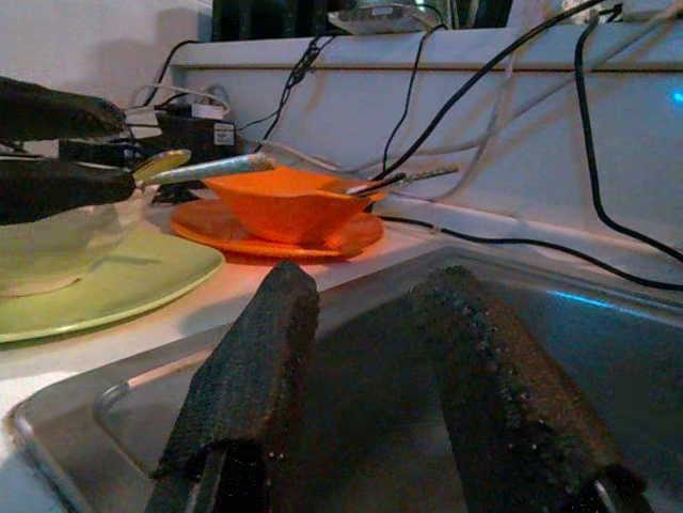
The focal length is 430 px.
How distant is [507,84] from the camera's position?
459mm

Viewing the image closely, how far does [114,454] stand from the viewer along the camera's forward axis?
6.29 inches

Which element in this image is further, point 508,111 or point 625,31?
point 508,111

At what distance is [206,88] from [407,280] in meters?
0.600

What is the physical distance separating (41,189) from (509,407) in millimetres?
184

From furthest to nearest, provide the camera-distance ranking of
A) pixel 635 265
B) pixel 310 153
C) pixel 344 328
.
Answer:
pixel 310 153, pixel 635 265, pixel 344 328

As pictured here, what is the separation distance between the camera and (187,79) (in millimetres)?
809

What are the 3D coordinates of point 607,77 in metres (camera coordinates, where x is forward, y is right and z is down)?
(0.408, 0.253, -0.164)

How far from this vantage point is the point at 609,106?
410mm

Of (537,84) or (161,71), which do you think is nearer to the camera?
(537,84)

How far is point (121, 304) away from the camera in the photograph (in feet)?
0.815

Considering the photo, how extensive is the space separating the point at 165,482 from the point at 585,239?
47.8 cm

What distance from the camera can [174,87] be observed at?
74.5cm

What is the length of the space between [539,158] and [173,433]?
48.1 centimetres

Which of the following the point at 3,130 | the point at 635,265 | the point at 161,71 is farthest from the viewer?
the point at 161,71

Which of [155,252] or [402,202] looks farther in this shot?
[402,202]

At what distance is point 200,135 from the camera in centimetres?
65.6

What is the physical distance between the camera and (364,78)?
569 millimetres

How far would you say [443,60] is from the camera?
1.608 feet

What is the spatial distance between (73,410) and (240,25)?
71.6 centimetres

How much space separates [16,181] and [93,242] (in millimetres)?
83

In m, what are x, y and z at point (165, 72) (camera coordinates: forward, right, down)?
(0.776, -0.319, -0.322)

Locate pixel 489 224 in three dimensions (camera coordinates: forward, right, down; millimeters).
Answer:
(501, 171, -30)
